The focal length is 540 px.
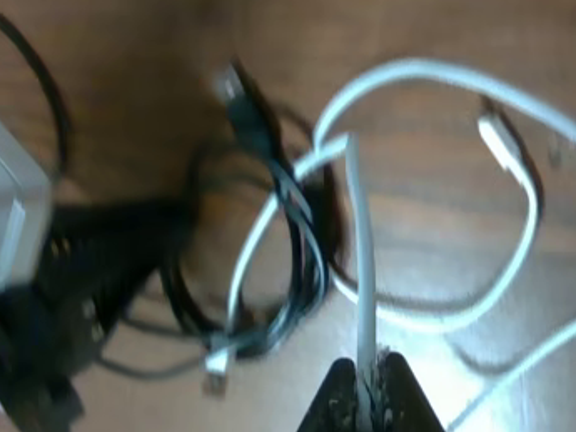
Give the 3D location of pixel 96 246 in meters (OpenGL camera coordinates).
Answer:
(-0.077, -0.012, -0.230)

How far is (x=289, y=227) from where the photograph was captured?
24.1cm

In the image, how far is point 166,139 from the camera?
27.3 centimetres

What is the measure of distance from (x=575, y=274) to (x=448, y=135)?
7.0cm

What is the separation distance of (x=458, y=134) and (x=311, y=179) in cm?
6.7

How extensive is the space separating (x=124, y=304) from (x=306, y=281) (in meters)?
0.084

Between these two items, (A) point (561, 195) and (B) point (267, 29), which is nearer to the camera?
(A) point (561, 195)

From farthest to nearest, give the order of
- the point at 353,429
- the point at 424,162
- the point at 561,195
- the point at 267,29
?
the point at 267,29
the point at 424,162
the point at 561,195
the point at 353,429

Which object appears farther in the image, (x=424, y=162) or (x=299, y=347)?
(x=299, y=347)

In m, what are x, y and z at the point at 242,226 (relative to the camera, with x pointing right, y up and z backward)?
(-0.020, -0.005, -0.260)

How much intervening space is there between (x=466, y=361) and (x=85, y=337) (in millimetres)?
156

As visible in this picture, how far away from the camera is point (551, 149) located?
18.5 centimetres

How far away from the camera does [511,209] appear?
0.196 meters

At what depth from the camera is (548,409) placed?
20.2 centimetres

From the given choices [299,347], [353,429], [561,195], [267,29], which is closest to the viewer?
[353,429]

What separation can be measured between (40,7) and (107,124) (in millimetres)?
72

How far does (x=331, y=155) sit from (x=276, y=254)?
0.054 meters

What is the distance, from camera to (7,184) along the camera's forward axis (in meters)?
0.162

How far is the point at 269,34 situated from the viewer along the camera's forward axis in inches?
9.23

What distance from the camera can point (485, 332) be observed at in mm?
210

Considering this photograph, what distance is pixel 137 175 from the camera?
28.6 cm

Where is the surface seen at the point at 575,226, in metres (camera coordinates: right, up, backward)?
(0.104, -0.004, -0.186)

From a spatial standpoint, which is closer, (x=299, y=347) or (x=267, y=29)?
(x=267, y=29)
